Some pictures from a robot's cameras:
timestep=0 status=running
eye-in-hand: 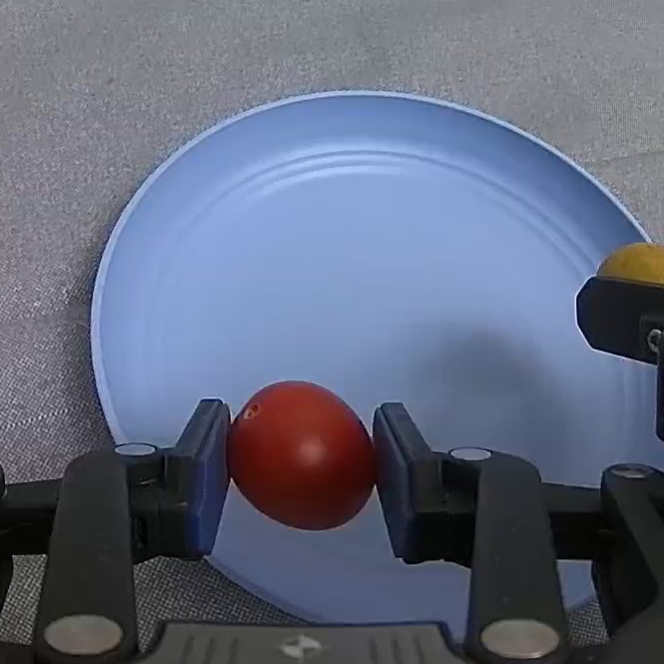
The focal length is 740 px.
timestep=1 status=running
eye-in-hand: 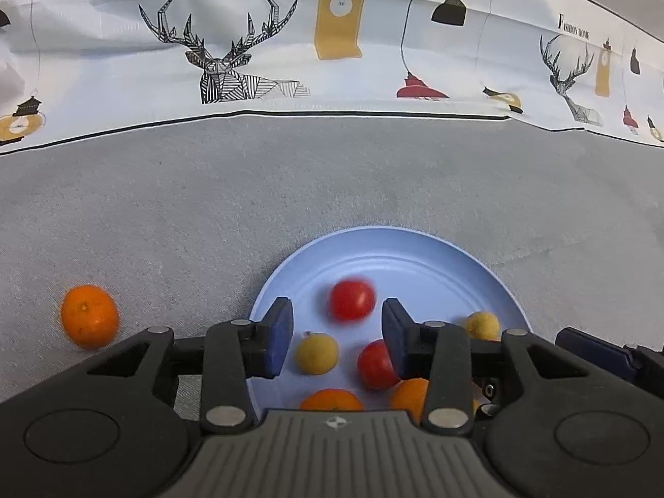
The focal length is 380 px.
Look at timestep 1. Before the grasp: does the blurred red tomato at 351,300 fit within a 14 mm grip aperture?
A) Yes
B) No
B) No
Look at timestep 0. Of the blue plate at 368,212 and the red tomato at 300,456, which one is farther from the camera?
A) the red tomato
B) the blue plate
B) the blue plate
